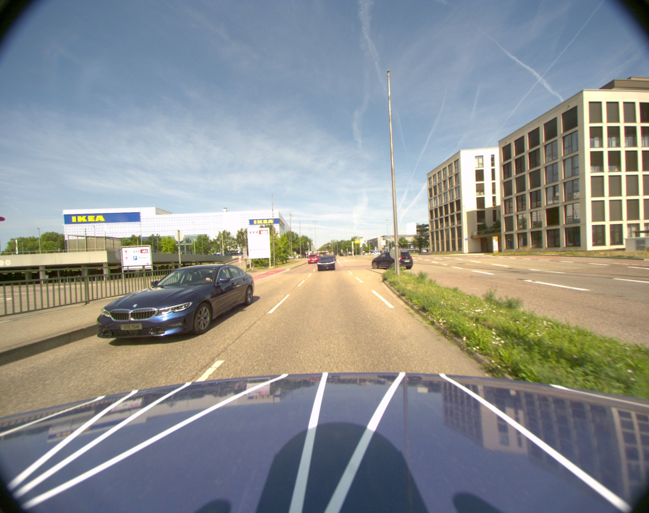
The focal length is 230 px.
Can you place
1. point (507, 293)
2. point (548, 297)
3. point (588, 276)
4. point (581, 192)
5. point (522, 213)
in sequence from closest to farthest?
point (548, 297) → point (507, 293) → point (588, 276) → point (581, 192) → point (522, 213)

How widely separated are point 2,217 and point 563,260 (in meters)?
66.0

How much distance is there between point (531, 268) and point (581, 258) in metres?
9.63

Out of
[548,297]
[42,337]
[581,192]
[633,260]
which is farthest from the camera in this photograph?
[581,192]

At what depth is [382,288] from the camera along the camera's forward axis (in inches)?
391

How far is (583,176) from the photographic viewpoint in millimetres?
32769

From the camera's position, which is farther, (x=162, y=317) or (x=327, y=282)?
(x=327, y=282)

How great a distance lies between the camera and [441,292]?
25.1ft

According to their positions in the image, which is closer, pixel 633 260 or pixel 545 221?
pixel 633 260

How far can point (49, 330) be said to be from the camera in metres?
5.18

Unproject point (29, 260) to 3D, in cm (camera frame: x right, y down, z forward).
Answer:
(-3310, 19, 2544)

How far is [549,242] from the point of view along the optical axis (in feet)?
126

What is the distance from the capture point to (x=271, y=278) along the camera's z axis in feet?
63.1

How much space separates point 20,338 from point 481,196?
240 ft

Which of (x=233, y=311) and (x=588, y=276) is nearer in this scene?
(x=233, y=311)

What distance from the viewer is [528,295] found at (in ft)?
25.6

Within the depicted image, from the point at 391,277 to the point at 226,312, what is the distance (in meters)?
7.91

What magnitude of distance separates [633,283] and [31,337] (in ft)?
64.0

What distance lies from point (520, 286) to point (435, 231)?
69.1 meters

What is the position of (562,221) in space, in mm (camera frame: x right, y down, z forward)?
(37204, -5913, 35748)

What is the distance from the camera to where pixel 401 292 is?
774 cm

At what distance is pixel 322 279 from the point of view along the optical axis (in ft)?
53.3

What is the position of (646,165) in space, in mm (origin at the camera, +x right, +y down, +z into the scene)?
(47365, -13768, 33692)
